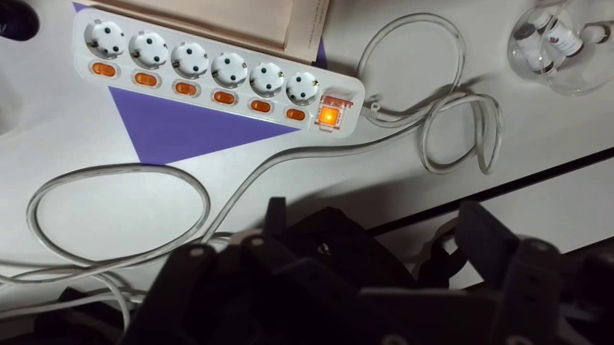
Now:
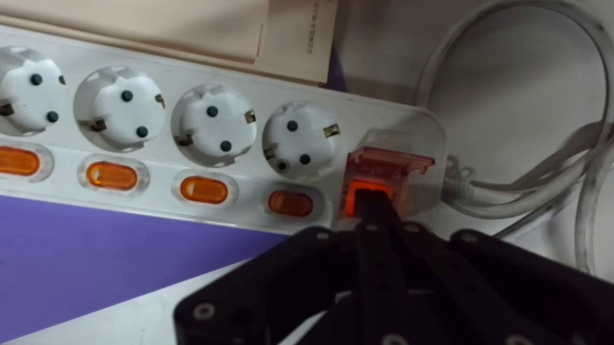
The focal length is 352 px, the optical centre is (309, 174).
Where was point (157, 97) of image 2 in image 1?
[243, 64]
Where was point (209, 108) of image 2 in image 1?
[262, 69]
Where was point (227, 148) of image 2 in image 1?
[269, 87]
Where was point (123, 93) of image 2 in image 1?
[226, 59]
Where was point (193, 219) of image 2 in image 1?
[255, 117]
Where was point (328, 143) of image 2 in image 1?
[313, 88]
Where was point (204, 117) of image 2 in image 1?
[260, 73]
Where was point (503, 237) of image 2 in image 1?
[393, 137]
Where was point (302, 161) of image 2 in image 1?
[301, 95]
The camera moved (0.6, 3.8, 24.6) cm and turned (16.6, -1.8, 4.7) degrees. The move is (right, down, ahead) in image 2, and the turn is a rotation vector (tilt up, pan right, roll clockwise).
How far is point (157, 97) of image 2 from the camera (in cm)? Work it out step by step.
Same point in image 1: (243, 64)
Lens distortion: small
Without the rotation = (243, 64) rotated by (-16.6, 1.8, -4.7) degrees = (253, 175)
Disparity in x = 253 − 157 = 96 px
Pixels from centre = 253 − 309 = -56 px
Depth = (focal length × move right − pixels from centre × move ahead) / disparity = (352 × 0.6 − (-56) × 24.6) / 96 = (211.2 − (-1377.6)) / 96 = 1588.8 / 96 = 16.6 cm
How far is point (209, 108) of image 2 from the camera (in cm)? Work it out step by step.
Same point in image 1: (262, 69)
Lens distortion: small
Without the rotation = (262, 69) rotated by (-16.6, 1.8, -4.7) degrees = (271, 178)
Disparity in y = 178 − 108 = 70 px
Pixels from centre = 178 − 174 = 4 px
Depth = (focal length × move down − pixels from centre × move ahead) / disparity = (352 × 3.8 − 4 × 24.6) / 70 = (1337.6 − 98.4) / 70 = 1239.2 / 70 = 17.7 cm
